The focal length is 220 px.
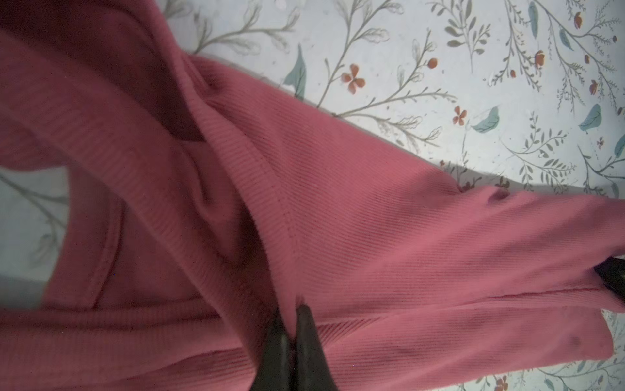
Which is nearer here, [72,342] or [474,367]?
[72,342]

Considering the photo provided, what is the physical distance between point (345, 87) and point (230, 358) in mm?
143

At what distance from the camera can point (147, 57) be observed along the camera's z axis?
0.082m

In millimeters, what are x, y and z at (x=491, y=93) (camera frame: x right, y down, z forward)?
(125, -67, 165)

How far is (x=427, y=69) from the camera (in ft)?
0.464

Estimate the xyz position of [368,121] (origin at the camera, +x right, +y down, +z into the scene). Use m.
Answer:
(0.032, -0.040, 0.130)

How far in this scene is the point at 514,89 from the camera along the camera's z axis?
173mm

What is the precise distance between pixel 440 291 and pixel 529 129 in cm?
14.0

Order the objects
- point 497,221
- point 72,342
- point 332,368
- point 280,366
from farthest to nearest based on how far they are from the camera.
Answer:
point 497,221, point 332,368, point 72,342, point 280,366

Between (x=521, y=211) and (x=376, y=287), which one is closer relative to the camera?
(x=376, y=287)

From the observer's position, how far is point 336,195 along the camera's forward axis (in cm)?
12.0

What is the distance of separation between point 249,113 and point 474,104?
15.4 centimetres

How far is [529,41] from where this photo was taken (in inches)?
6.79

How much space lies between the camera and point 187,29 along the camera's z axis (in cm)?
9.1

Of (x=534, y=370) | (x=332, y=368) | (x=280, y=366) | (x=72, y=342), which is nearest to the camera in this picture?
(x=280, y=366)

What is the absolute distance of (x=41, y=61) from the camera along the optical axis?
0.212 feet

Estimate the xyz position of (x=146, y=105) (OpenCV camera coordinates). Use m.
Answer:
(-0.068, -0.035, 0.085)

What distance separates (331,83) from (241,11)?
5.3cm

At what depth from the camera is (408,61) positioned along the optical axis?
13.6 centimetres

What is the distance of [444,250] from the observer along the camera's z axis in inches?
5.94

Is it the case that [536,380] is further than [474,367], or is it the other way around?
[536,380]

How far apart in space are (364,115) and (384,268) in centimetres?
8.4

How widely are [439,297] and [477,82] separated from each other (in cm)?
13.7
